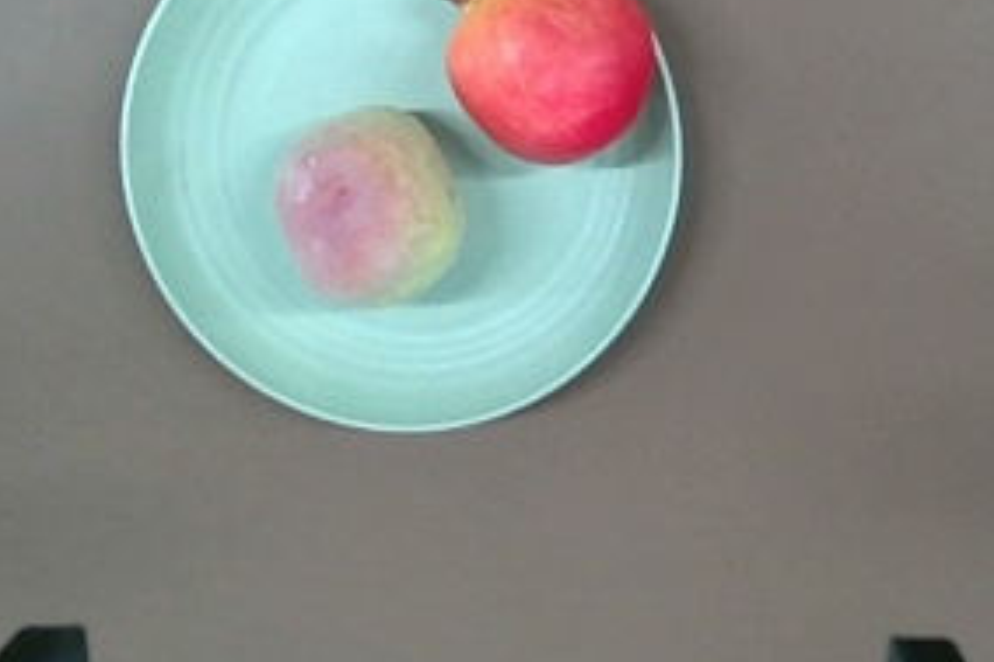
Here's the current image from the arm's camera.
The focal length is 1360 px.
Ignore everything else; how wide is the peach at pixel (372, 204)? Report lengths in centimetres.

~6.6 centimetres

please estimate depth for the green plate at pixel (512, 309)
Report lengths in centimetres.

~56.9 centimetres

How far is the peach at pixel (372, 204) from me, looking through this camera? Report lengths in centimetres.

~50.5 centimetres

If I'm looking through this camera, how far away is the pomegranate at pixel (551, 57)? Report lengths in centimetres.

~48.6 centimetres

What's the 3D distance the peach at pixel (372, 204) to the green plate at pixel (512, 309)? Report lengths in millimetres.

~92 millimetres

